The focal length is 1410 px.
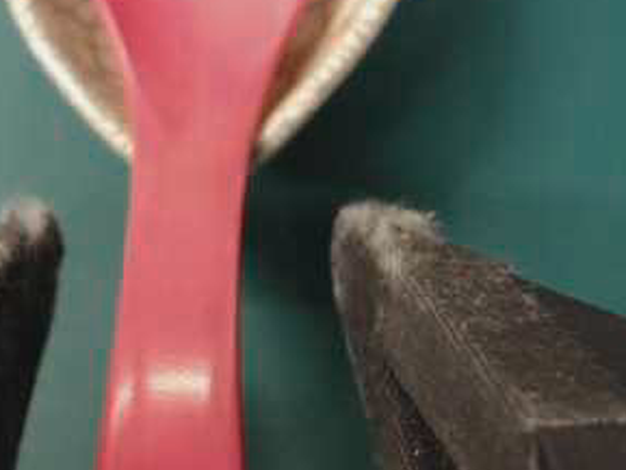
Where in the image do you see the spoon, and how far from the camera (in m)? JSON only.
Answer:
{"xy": [185, 89], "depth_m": 0.181}

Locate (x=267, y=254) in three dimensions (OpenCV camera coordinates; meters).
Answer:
(-0.006, 0.003, 0.195)

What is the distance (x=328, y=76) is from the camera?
0.181 m

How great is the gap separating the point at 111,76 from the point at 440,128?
49 mm

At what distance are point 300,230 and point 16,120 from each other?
46 mm

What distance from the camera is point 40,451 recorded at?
0.181 meters

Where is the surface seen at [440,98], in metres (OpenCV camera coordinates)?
(0.019, -0.020, 0.208)

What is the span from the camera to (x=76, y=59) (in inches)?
7.46

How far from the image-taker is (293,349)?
18.8 cm

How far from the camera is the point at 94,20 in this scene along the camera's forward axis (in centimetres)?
19.8

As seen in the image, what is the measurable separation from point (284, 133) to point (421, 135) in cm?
3.2

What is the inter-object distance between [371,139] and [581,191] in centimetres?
3.0

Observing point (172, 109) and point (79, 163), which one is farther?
point (79, 163)

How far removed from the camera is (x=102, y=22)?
0.644 ft

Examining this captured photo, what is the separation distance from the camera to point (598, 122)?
0.678ft

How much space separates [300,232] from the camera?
19.7 cm
